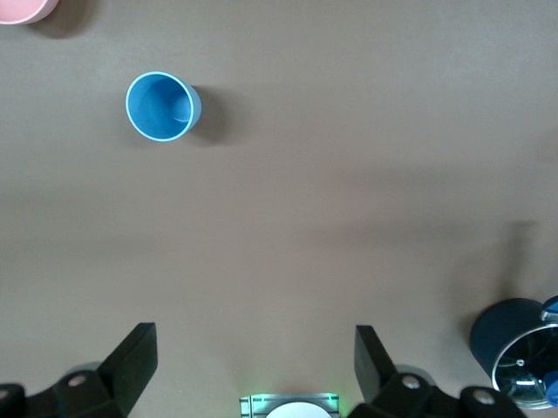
Question: Could you estimate how much farther the surface at [418, 346] is from the camera than the surface at [179, 56]?
A: 115 mm
B: 165 mm
Answer: B

Question: What is the true 3D distance from the surface at [454, 175] to the dark container at [511, 345]?
A: 820 mm
B: 486 mm
C: 289 mm
Answer: C

Question: Measure how far the surface at [363, 81] and the surface at [418, 346] are from each other.
A: 490 mm
B: 311 mm
Answer: A

Question: How far does the surface at [524, 393] sit from the surface at [179, 56]?
A: 500 mm
B: 774 mm
Answer: B

